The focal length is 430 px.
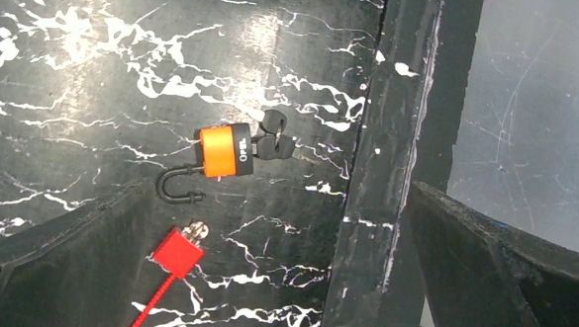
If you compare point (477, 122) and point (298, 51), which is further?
point (477, 122)

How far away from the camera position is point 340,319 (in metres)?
0.46

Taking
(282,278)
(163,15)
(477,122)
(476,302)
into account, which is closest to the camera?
(476,302)

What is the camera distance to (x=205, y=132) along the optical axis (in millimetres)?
366

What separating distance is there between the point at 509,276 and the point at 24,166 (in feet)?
1.17

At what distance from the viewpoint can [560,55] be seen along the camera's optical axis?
52.4cm

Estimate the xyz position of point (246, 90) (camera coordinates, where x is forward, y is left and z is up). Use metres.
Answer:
(0.391, 0.039, 0.068)

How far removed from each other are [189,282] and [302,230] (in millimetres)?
116

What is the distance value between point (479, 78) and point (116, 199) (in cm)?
46.1

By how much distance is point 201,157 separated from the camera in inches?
15.06

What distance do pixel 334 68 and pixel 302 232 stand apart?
0.16m

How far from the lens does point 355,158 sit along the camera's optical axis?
1.446 ft

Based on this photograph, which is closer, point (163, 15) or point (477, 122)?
point (163, 15)

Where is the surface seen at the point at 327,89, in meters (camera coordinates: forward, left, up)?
(0.419, -0.037, 0.073)

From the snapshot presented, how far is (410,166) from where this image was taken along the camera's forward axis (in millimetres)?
460

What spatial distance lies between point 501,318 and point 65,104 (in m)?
0.35

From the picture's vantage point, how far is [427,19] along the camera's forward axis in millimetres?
452

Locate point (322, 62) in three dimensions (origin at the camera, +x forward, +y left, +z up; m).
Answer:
(0.414, -0.032, 0.099)

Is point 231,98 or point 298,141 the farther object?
point 298,141

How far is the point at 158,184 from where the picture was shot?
36.7cm

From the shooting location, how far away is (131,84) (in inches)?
14.02

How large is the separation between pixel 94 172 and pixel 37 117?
0.06 meters

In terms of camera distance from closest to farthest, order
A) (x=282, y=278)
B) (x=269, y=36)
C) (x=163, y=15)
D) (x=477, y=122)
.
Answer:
(x=163, y=15)
(x=269, y=36)
(x=282, y=278)
(x=477, y=122)
